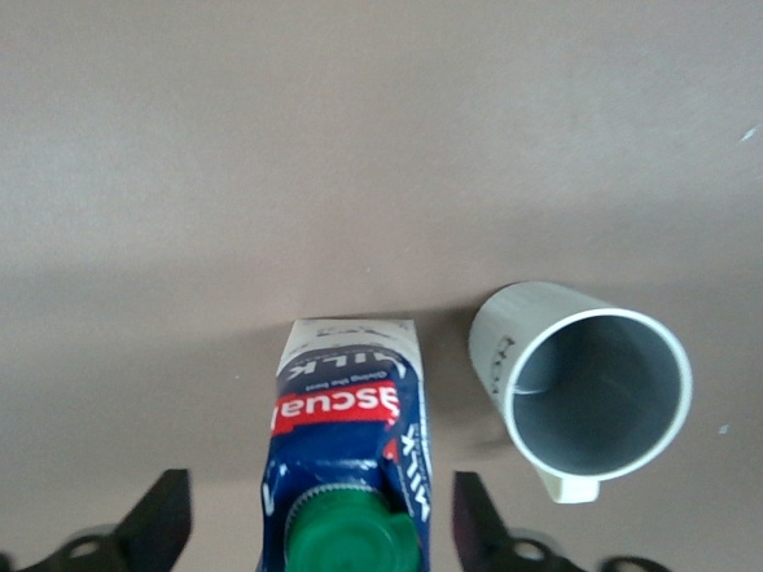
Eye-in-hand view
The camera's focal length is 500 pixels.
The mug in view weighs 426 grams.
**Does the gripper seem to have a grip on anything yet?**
No, its open fingers are on either side of the carton but don't appear to be gripping it.

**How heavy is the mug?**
426 grams

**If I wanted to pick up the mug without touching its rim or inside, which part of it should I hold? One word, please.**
Handle

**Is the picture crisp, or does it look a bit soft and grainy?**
A bit soft and grainy

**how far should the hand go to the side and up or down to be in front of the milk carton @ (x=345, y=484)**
0.8 cm to the right, then 2.0 cm up

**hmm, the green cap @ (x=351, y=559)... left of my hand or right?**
right

